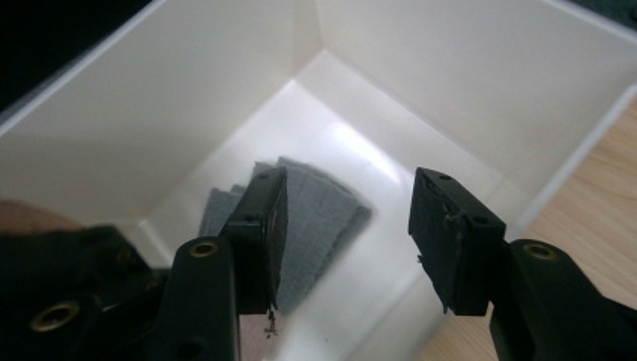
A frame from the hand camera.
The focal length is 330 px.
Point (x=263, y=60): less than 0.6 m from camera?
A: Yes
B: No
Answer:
A
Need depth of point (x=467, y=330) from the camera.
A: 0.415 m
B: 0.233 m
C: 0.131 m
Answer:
B
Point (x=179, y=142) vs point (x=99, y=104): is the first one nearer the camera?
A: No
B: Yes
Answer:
A
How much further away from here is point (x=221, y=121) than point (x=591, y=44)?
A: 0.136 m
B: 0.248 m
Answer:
A
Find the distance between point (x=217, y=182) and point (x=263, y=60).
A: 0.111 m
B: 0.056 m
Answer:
A
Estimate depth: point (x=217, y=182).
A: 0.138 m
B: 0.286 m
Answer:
B
